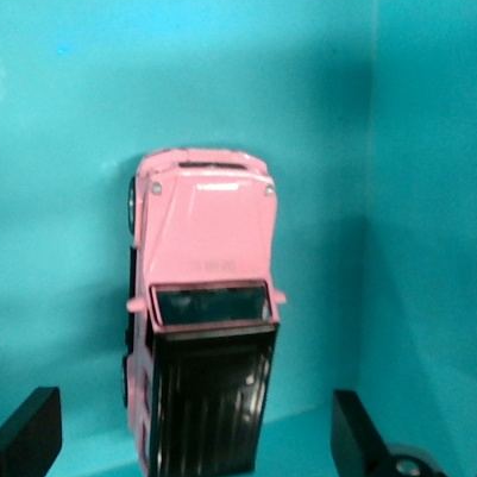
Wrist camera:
Q: What's the forward offset of the turquoise bin located at (416, 90) from the fingertips along the tool axis? I need it in mm. Roughly is fine.
A: 15mm
Q: In this image, is the pink jeep toy located at (202, 325) less than 20mm from the tips of the fingers? (Y/N)
A: N
Q: Gripper needs to go left or right to reach the turquoise bin located at (416, 90)?
A: right
